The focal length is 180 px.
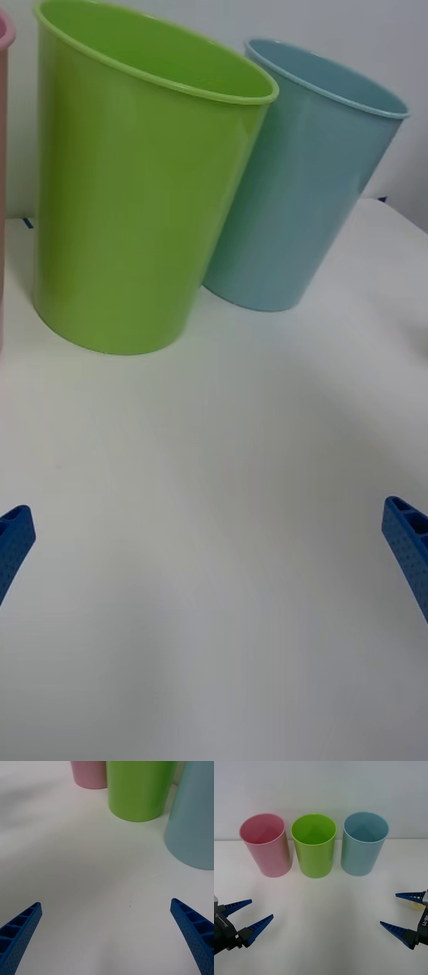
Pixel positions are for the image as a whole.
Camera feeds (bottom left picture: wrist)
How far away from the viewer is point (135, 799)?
37.4 cm

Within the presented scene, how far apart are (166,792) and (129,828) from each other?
0.381ft

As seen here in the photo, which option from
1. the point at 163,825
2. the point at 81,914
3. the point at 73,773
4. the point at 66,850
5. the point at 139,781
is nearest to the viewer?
the point at 81,914

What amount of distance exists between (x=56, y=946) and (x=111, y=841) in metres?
0.23

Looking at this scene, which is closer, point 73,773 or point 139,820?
point 139,820

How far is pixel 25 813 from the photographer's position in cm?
45.1

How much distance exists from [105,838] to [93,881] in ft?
0.37

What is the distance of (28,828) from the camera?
1.375ft

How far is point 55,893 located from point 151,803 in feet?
0.91

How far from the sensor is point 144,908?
302 millimetres

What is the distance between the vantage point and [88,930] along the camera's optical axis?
284mm

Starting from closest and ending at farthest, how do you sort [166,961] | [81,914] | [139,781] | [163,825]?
1. [166,961]
2. [81,914]
3. [139,781]
4. [163,825]

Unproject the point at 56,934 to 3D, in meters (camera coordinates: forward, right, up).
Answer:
(0.281, -0.080, -0.105)

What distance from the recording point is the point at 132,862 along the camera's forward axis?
356mm

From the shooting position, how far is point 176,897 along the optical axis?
0.31 meters

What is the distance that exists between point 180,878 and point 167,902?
5.9 cm

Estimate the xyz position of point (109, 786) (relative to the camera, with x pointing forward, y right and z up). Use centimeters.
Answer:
(39.5, 0.7, 19.0)

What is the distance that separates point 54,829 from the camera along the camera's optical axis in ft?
1.36

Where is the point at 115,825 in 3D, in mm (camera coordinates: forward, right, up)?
(419, 20, 103)

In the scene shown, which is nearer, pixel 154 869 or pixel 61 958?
pixel 61 958

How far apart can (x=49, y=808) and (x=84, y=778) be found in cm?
13.7

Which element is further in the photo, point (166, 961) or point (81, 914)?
point (81, 914)

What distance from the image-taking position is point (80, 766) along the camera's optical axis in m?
0.46
